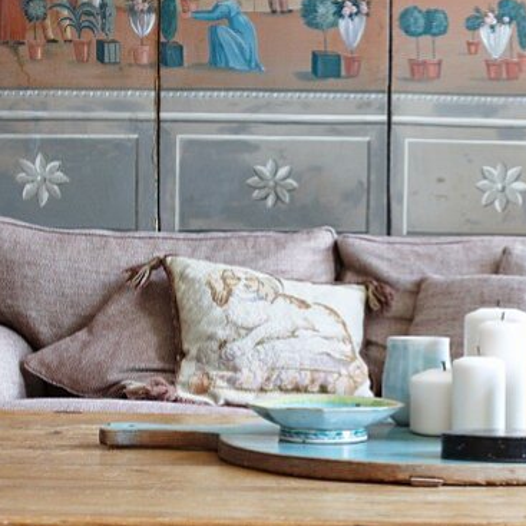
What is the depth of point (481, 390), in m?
1.40
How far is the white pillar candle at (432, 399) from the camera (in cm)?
148.0
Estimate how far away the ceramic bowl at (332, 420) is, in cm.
143.7
